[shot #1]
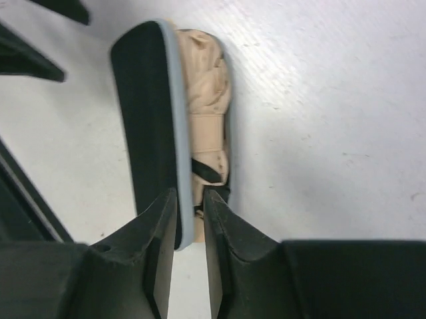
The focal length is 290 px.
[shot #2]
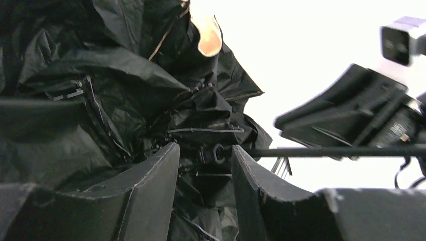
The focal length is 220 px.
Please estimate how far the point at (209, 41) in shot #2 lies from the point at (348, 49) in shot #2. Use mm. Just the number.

480

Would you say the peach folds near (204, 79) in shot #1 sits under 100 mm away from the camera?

no

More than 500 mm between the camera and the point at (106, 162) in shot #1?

no

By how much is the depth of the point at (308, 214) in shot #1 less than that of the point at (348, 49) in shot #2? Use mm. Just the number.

313

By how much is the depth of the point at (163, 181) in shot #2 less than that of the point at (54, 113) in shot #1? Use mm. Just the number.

205

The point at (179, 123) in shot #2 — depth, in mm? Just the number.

348

